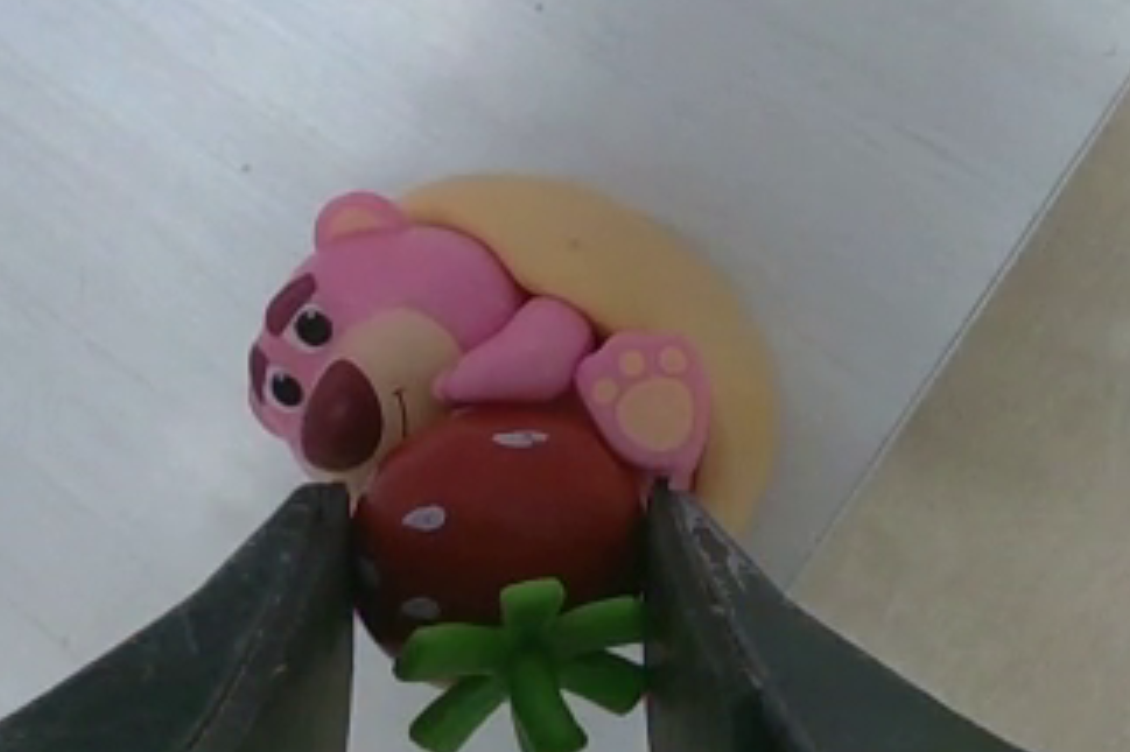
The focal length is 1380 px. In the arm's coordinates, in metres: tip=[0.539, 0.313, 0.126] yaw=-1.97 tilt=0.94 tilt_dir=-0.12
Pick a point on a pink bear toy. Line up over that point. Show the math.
Pink bear toy: pixel (418, 341)
Where the gripper would land: (501, 508)
Offset right in the image ~ -0.009 m
Offset up in the image ~ 0.018 m
Image right, in the arm's axes = (cos(yaw), sin(yaw)) = (cos(-1.97), sin(-1.97)) = (-0.389, -0.921)
Image up, in the arm's axes = (-sin(yaw), cos(yaw)) = (0.921, -0.389)
Move = offset right * image right + offset up * image up = -0.009 * (-0.389, -0.921) + 0.018 * (0.921, -0.389) = (0.020, 0.001) m
Goal = tip + move = (0.539, 0.313) + (0.020, 0.001) = (0.559, 0.314) m
Length of the move = sqrt(0.020**2 + 0.001**2) = 0.02002 m
Lined up already (within 0.02 m)? 0.02002 >= 0.02, so no
